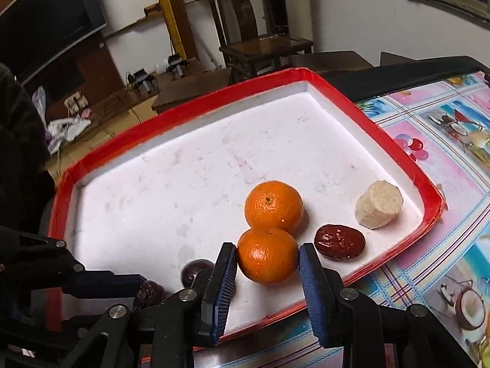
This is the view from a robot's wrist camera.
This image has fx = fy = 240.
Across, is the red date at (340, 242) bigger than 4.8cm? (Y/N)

N

